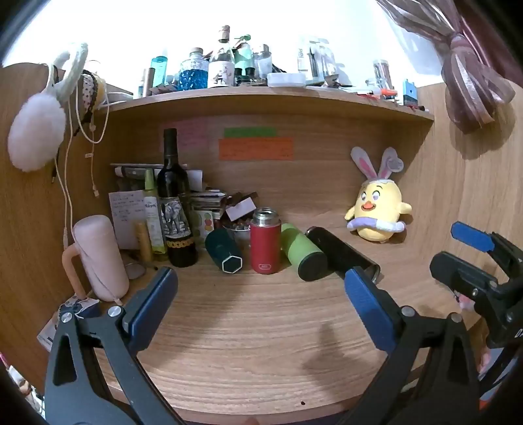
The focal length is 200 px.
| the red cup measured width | 6 cm. |
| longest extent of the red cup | 13 cm. |
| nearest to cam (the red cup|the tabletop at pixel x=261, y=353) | The tabletop. |
